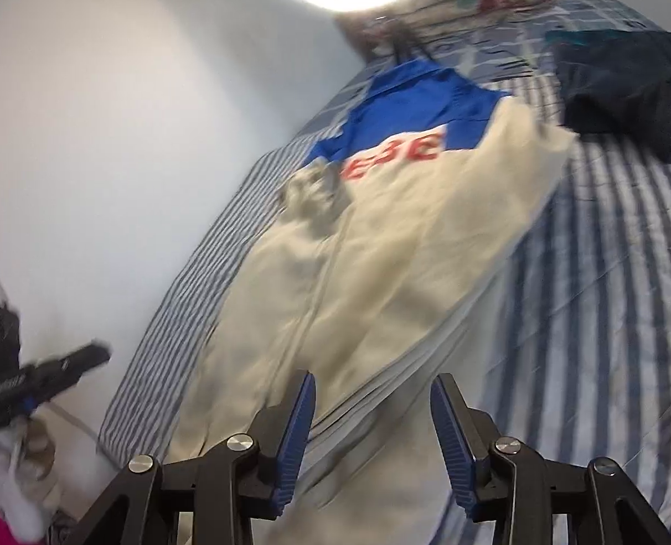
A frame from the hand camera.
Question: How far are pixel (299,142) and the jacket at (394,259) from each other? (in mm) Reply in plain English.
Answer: About 476 mm.

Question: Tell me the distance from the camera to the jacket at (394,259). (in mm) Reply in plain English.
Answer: 305 mm or so.

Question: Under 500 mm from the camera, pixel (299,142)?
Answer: no

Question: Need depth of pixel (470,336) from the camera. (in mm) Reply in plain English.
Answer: Somewhere near 222 mm.

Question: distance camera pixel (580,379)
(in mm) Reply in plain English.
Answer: Depth: 165 mm.

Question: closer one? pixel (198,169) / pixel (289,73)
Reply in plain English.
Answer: Pixel (198,169) is nearer the lens.

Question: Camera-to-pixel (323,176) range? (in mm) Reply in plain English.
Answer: About 432 mm from the camera.

